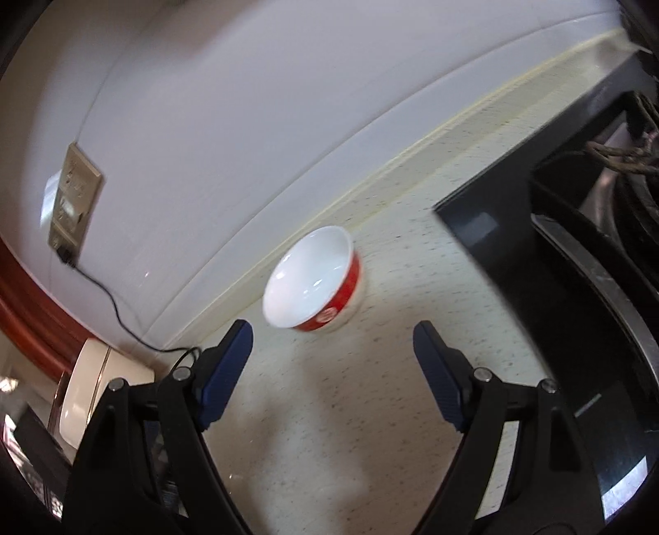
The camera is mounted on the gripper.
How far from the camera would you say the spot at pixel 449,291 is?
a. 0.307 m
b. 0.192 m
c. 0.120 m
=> b
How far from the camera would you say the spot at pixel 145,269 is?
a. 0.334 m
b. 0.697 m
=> a
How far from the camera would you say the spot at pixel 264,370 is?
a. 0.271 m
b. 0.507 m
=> a
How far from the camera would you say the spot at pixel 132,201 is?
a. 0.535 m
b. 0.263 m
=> b
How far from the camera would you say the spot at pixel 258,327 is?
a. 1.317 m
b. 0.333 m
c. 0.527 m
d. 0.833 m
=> b
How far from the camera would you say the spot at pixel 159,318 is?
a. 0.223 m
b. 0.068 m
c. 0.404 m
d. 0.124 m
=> c
